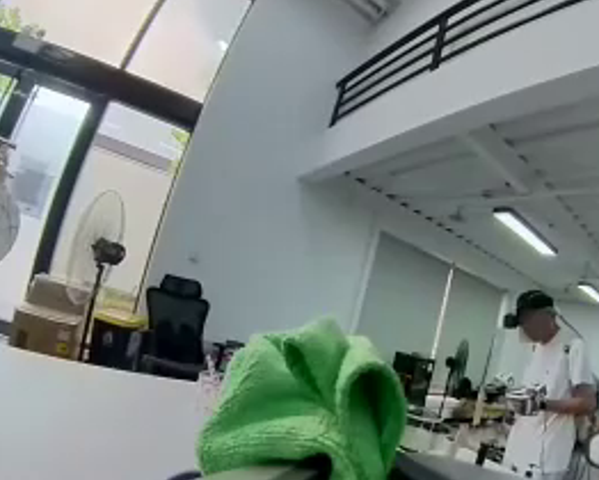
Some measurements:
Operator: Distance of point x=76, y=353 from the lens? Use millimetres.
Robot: 2207 millimetres.
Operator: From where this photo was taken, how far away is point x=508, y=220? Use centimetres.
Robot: The depth is 280.1 centimetres.
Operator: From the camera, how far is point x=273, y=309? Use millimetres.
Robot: I'd estimate 3542 millimetres.
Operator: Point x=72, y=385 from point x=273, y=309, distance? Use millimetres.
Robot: Just about 2935 millimetres.
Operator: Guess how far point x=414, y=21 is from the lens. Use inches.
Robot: The camera is 128.1 inches from point x=414, y=21.
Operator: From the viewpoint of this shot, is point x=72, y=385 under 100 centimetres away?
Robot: yes
